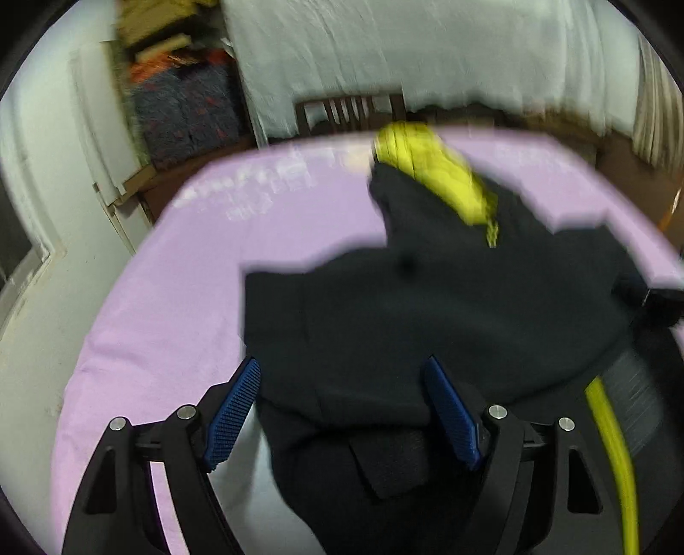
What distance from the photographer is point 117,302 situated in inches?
9.22

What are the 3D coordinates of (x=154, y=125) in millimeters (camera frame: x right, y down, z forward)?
(-935, -813, 853)

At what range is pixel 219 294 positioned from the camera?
22.0cm

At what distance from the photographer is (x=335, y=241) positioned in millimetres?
252

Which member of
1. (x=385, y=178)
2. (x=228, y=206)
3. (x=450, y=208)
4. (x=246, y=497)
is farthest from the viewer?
(x=228, y=206)

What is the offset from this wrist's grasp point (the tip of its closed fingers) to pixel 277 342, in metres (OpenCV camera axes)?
(-0.039, -0.003, 0.021)

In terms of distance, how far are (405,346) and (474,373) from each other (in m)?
0.039

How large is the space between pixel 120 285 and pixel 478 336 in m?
0.395

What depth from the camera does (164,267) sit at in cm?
26.7

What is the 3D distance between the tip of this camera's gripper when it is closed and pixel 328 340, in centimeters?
1.9

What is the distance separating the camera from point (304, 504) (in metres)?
0.092

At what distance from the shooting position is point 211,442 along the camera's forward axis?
0.061 m

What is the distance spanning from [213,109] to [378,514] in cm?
136.3

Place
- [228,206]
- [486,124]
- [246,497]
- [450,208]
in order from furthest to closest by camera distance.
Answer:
[486,124], [228,206], [450,208], [246,497]

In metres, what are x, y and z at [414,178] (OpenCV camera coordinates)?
(0.083, -0.130, 0.280)

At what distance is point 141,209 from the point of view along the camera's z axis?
0.995 m

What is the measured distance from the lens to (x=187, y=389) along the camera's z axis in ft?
0.502

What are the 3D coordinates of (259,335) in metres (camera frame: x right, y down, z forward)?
(-0.053, 0.028, 0.157)

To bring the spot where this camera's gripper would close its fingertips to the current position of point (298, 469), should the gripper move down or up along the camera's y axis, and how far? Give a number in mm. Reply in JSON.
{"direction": "down", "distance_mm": 53}

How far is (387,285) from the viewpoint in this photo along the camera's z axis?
0.164 meters

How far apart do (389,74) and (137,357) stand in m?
1.099

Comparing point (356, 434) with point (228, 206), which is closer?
point (356, 434)

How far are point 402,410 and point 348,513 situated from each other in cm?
5.6

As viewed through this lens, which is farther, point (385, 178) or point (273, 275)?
point (385, 178)

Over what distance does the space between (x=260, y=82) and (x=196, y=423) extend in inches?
42.07

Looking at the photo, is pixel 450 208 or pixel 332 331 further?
pixel 450 208

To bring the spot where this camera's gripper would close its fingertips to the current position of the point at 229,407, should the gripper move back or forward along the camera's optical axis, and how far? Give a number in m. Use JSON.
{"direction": "back", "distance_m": 0.052}
